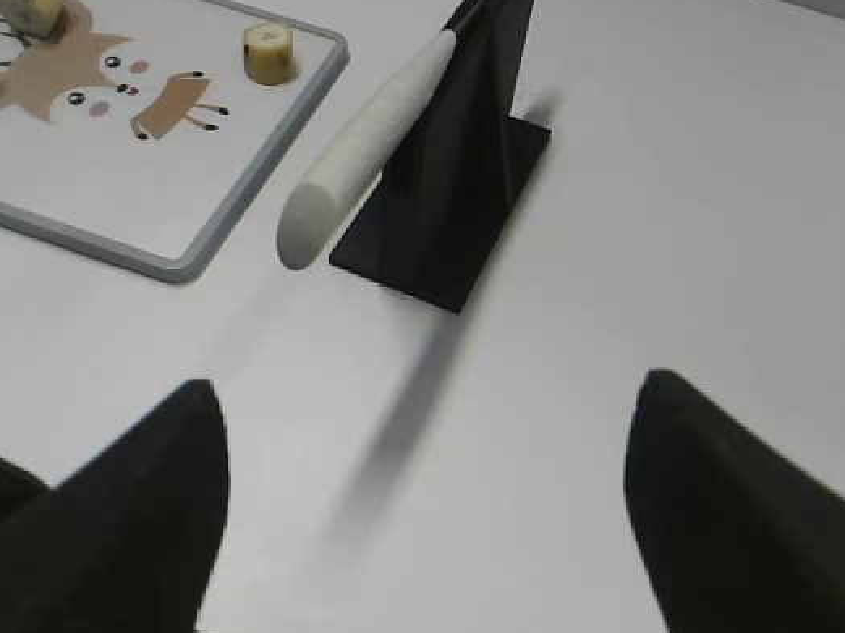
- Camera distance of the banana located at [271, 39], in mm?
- About 489 mm
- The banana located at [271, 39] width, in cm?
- About 2.9 cm
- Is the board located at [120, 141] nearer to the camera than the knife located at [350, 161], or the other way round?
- The knife
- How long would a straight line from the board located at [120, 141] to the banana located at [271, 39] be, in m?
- About 0.109 m
